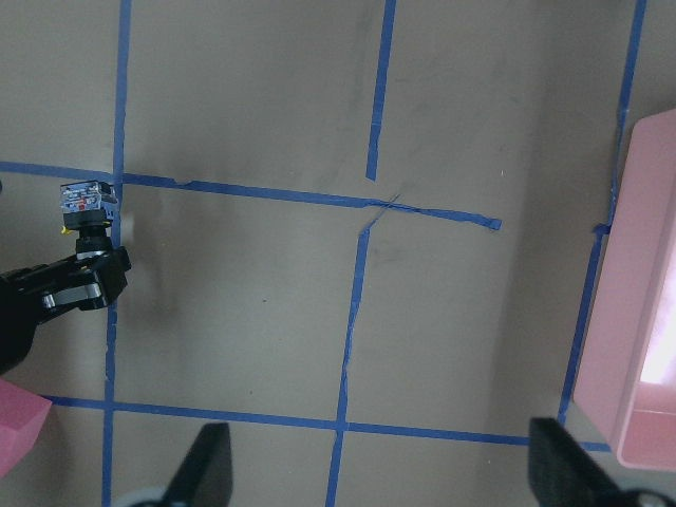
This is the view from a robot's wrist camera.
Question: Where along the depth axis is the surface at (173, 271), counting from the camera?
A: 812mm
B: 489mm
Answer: B

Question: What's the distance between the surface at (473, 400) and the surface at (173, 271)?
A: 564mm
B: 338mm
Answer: B

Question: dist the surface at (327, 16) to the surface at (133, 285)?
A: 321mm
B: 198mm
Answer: A

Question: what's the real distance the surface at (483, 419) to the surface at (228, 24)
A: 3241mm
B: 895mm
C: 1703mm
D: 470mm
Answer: D

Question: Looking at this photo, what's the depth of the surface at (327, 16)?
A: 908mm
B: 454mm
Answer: B

